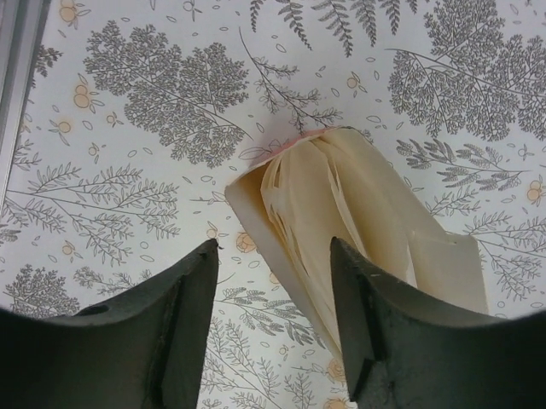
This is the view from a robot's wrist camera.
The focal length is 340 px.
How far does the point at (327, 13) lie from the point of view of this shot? 24.2 cm
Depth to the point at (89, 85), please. 24.6 cm
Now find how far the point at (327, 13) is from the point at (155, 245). 22.1 cm
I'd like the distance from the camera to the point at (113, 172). 25.7 cm
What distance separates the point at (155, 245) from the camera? 26.8 cm
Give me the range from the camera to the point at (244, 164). 25.9 cm
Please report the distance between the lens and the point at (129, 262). 27.0 cm
